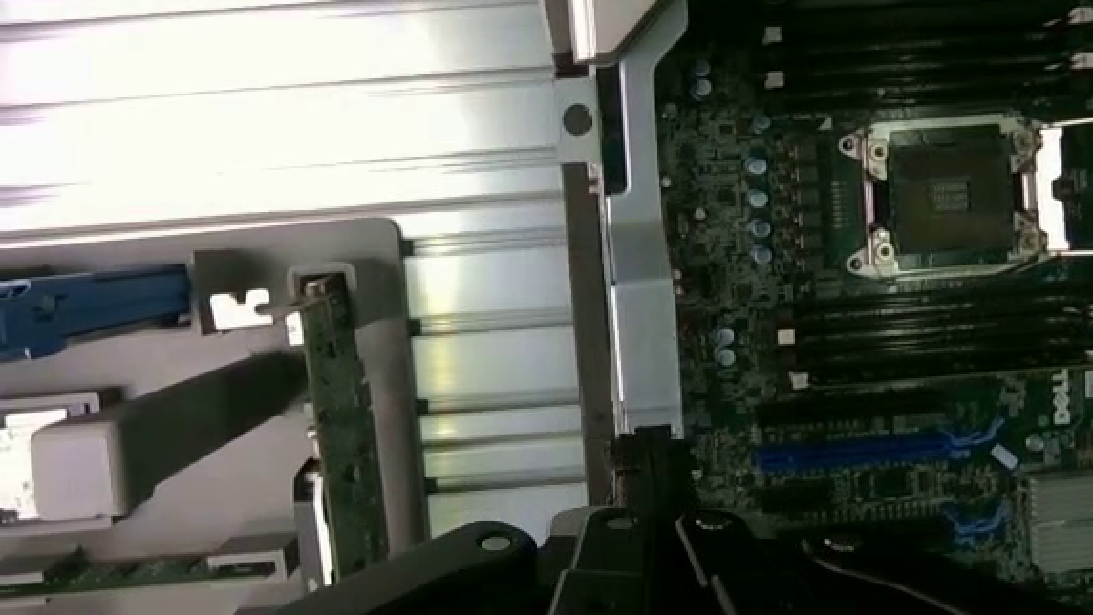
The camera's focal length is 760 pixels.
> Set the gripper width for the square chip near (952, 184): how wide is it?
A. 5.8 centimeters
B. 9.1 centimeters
A
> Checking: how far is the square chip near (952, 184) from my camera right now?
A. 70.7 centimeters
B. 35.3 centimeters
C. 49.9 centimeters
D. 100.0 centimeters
B
